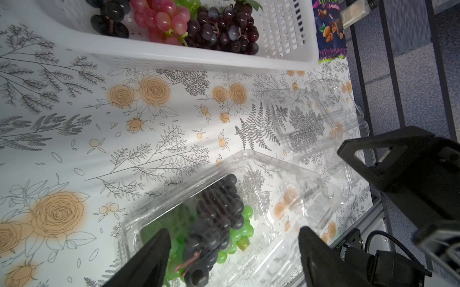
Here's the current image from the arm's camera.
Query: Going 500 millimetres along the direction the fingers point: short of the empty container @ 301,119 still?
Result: no
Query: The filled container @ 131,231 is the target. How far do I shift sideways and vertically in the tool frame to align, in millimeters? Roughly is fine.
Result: To line the gripper up with the filled container @ 131,231 in its own frame, it should move 128 millimetres left and 100 millimetres down.
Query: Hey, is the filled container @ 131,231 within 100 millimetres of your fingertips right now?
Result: no
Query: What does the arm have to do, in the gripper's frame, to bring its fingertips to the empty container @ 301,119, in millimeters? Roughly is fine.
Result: The hand-frame displacement from the fingertips to the empty container @ 301,119 is 171 millimetres right, 45 millimetres down and 321 millimetres forward.
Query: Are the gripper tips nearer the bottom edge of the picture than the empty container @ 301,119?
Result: Yes.
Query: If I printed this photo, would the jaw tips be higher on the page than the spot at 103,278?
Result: Yes.
